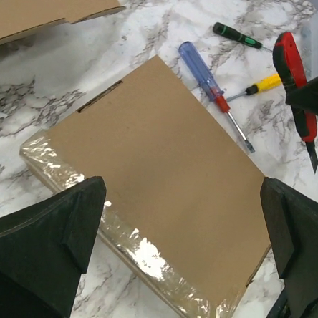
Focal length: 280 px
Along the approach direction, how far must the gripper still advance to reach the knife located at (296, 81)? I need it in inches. 7.9 inches
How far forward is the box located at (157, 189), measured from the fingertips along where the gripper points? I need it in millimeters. 72 millimeters
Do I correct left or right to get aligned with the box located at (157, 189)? left
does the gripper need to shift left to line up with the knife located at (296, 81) no
